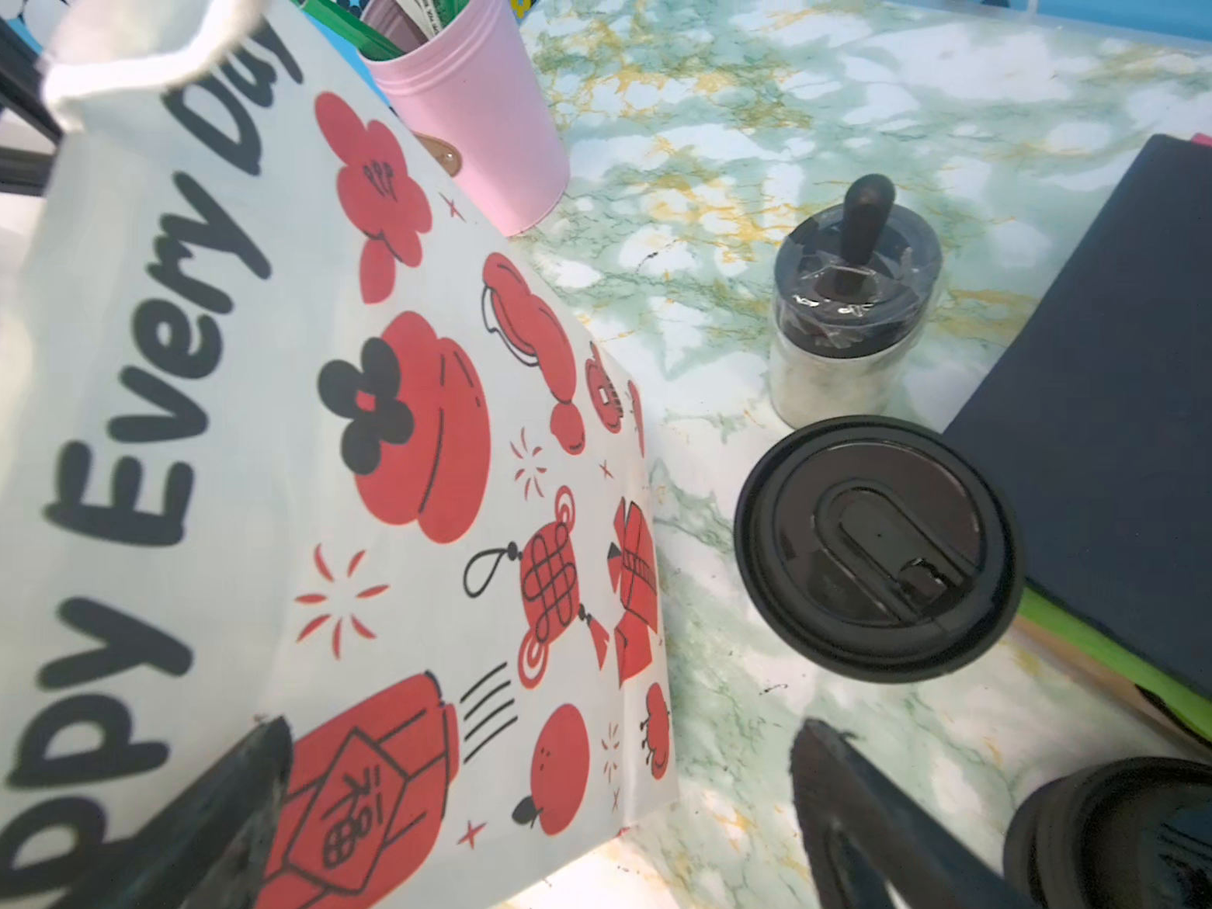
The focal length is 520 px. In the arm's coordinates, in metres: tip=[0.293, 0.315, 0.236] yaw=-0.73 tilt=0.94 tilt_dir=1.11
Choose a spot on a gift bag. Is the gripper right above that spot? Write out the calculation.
Gift bag: at (296, 490)
Spot straight below the gripper: (657, 718)
Error right in the picture ≈ -0.039 m
Error up in the picture ≈ 0.043 m
Picture right, in the arm's axes = (cos(yaw), sin(yaw)) = (cos(-0.73), sin(-0.73)) = (0.745, -0.667)
Picture up, in the arm's axes = (-sin(yaw), cos(yaw)) = (0.667, 0.745)
Move = error right × picture right + error up × picture up = -0.039 × (0.745, -0.667) + 0.043 × (0.667, 0.745) = (0.000, 0.058) m
New position = tip + move = (0.293, 0.315) + (0.000, 0.058) = (0.293, 0.373) m
Length of the move = √(0.000² + 0.058²) = 0.058 m
Lined up (within 0.02 m)? 0.058 ≥ 0.02, so no
